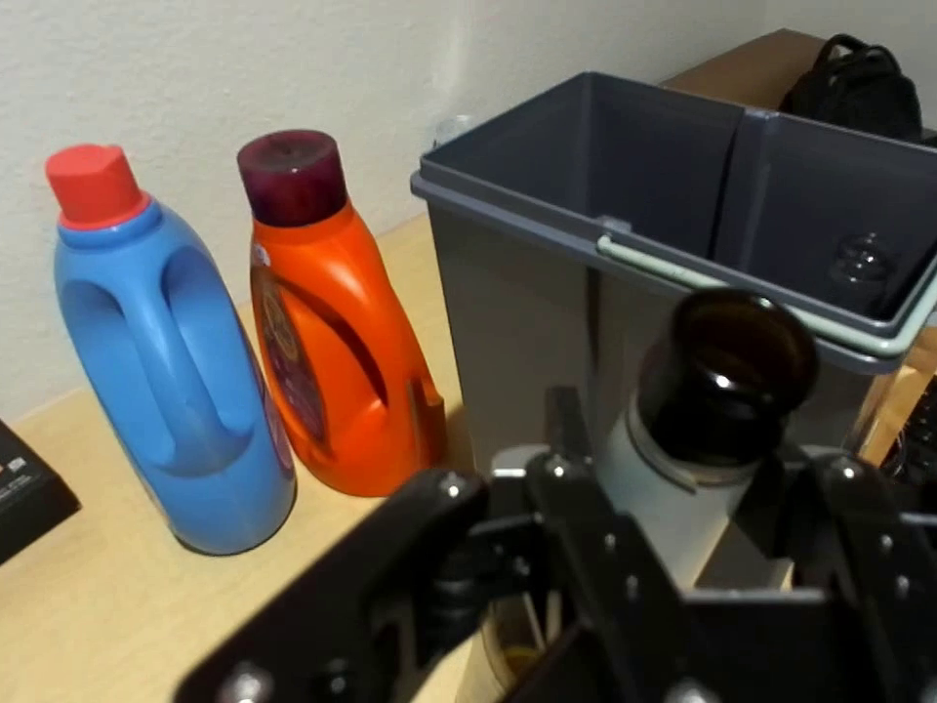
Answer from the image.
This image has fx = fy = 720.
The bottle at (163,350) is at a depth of 19 in.
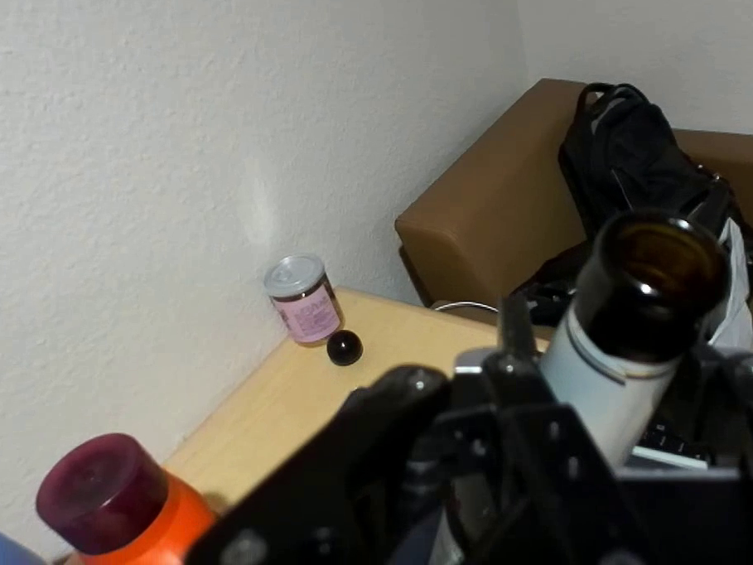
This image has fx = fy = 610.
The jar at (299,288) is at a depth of 33 in.
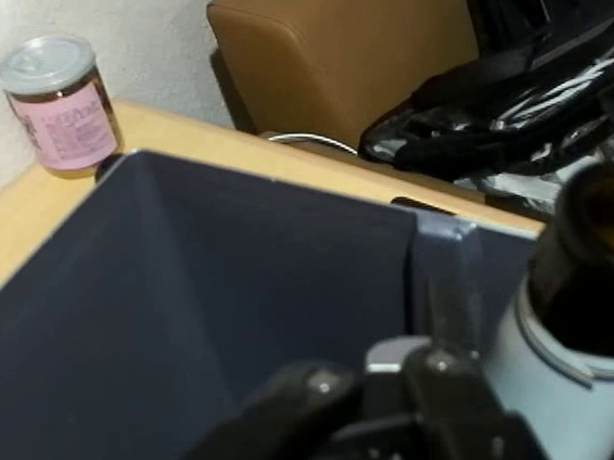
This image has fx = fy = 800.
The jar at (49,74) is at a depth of 28 in.
